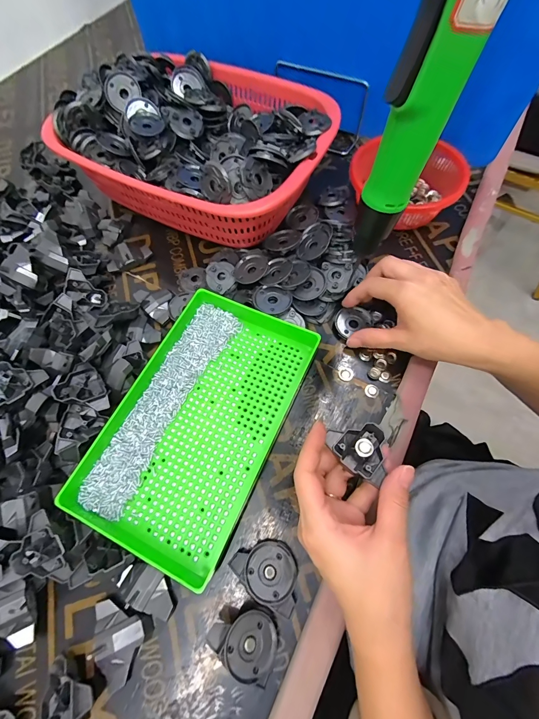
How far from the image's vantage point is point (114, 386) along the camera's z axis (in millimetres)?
327

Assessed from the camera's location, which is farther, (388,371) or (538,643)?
(388,371)

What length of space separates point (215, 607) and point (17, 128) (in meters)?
0.783

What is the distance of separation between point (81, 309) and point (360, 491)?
0.364 m

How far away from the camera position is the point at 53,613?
273mm

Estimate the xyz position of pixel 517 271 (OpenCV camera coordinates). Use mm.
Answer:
(915, -323, 1173)

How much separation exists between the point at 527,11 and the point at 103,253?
1.715 ft

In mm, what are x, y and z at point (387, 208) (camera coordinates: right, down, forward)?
(83, -106, 223)

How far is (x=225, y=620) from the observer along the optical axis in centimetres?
26.5

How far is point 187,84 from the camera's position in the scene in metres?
0.433

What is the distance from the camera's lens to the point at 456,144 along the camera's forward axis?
444 millimetres

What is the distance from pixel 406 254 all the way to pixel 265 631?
0.426 metres

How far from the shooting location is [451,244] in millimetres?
414

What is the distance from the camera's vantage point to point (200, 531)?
0.282 metres

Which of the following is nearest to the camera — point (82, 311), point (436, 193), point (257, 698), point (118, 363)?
point (257, 698)

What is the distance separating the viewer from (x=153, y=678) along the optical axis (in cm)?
25.1

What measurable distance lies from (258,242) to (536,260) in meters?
1.223

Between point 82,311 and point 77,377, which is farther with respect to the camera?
point 82,311

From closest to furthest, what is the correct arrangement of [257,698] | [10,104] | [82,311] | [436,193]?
[257,698], [82,311], [436,193], [10,104]

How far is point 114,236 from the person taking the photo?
43.1 centimetres

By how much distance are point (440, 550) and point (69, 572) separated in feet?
1.079

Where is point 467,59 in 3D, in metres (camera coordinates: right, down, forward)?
(0.097, -0.147, 0.156)

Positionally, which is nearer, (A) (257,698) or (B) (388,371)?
(A) (257,698)
